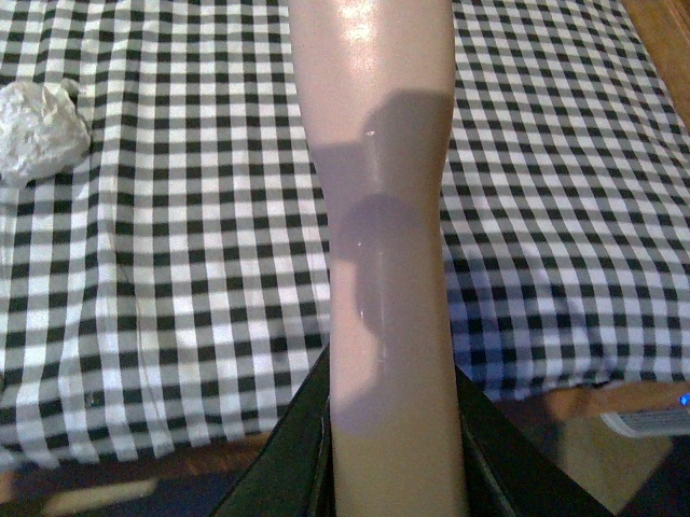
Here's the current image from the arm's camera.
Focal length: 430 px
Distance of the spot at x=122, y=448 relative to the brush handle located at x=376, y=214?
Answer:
23.9 cm
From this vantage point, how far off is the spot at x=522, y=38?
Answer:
38.0 cm
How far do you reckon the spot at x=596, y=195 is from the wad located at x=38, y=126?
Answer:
38.2 cm
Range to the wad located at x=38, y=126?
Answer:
25.1 cm
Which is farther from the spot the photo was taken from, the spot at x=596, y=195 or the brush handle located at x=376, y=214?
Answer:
the spot at x=596, y=195
